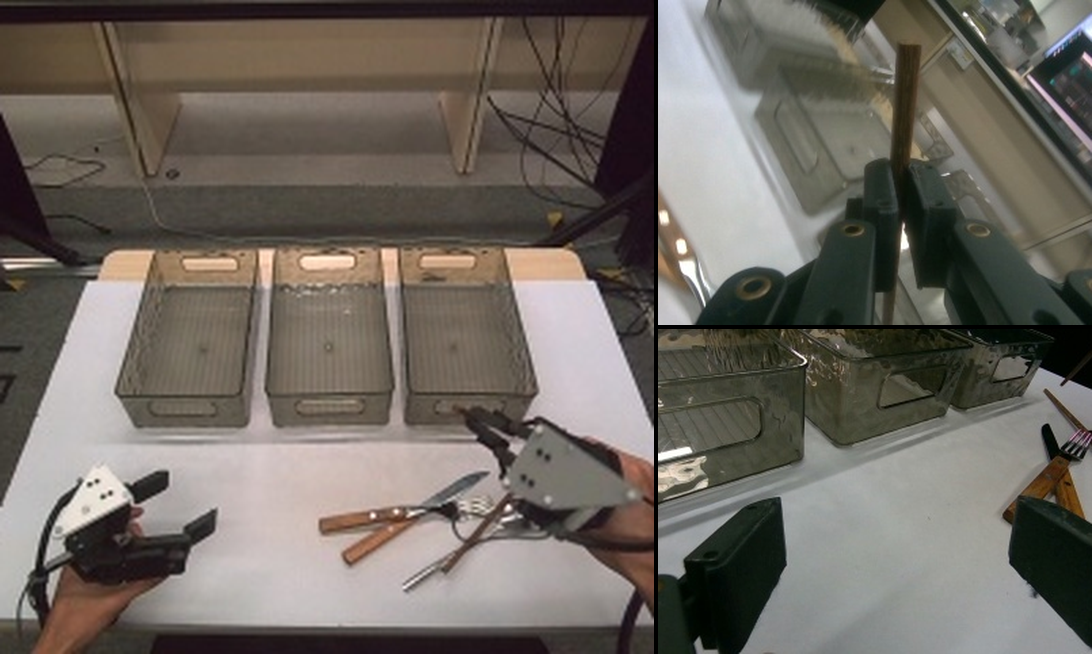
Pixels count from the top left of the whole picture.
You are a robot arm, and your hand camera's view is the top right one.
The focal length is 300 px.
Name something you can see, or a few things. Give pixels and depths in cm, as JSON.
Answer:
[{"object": "single chopstick", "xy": [904, 100], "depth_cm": 8.6}]

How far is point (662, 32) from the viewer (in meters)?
0.34

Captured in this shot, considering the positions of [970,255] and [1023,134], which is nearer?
[970,255]

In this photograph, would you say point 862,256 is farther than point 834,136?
No

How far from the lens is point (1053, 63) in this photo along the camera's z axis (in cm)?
163.6

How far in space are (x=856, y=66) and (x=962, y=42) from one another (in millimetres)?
1413

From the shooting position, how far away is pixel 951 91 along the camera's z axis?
1.75 metres

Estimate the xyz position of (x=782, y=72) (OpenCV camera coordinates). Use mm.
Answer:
(-100, -97, 314)

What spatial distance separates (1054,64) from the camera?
5.358ft

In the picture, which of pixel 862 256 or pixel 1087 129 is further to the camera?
pixel 1087 129

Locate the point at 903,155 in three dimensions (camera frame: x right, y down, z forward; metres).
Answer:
(0.009, -0.002, 0.095)

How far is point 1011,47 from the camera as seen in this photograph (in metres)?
1.66

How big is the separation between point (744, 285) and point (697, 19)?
0.46 metres

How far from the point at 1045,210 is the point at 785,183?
1527 mm

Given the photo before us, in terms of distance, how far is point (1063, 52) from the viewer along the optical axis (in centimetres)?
160.7

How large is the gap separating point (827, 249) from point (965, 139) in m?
1.77

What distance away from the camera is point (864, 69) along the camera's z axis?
17.97 inches

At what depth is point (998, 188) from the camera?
1.64 meters
